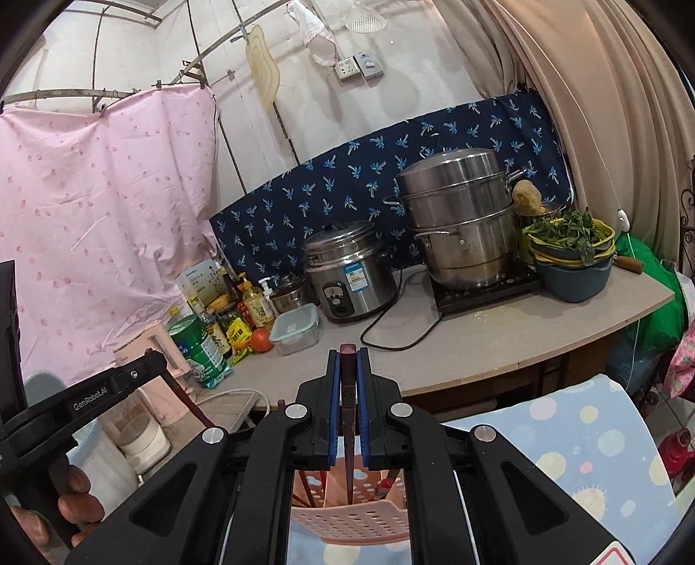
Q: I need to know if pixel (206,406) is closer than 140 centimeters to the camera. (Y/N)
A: Y
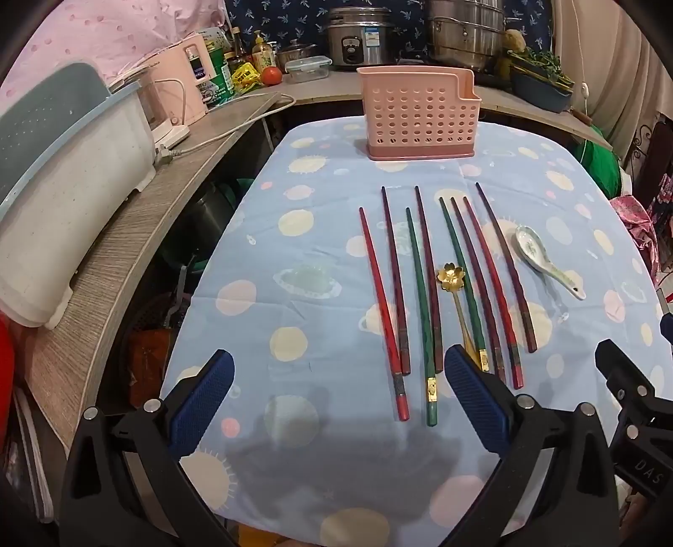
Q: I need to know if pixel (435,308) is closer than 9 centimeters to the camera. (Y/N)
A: N
